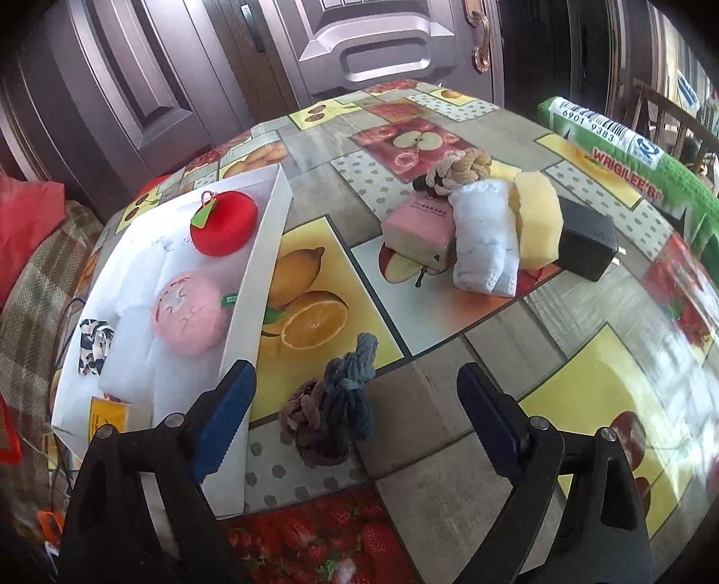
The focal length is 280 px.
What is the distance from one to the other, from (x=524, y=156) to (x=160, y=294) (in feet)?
1.303

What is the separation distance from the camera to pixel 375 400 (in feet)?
0.485

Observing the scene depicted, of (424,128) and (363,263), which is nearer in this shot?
(363,263)

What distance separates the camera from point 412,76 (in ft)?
2.199

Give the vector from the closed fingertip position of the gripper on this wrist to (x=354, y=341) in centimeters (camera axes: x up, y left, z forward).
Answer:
(0.5, 0.1, 4.2)

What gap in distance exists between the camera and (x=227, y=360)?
13.8 cm

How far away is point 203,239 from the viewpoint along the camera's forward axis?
0.219 meters

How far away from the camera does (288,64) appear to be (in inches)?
21.85

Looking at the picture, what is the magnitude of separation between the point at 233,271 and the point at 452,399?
200 millimetres

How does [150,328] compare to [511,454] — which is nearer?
[511,454]

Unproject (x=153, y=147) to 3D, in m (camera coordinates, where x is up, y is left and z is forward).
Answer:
(0.441, 0.607, 0.580)

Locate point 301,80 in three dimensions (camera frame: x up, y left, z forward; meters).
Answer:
(0.605, 0.154, 0.604)

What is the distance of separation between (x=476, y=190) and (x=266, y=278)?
0.529 ft

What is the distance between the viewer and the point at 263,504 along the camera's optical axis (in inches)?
4.72

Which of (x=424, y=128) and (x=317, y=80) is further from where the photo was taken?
(x=317, y=80)

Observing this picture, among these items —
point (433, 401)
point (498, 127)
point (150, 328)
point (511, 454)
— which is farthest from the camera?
point (498, 127)

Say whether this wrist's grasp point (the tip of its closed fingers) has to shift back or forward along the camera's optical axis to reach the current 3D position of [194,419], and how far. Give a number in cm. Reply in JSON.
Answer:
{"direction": "back", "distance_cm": 6.2}

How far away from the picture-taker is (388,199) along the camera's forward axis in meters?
0.249

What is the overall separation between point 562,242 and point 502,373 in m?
0.104

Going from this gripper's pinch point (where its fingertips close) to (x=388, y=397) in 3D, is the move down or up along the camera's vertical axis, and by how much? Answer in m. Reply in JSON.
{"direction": "down", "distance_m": 0.023}

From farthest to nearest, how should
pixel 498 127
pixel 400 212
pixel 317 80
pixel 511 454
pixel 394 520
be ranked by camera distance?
pixel 317 80 → pixel 498 127 → pixel 400 212 → pixel 394 520 → pixel 511 454

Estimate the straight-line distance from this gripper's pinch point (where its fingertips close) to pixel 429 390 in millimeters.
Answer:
47

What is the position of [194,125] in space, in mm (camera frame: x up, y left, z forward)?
(486, 466, 591)

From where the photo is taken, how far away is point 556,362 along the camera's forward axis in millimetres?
132

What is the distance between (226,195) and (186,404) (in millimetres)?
185

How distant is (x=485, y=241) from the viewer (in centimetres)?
14.4

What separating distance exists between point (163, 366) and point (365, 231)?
0.209 metres
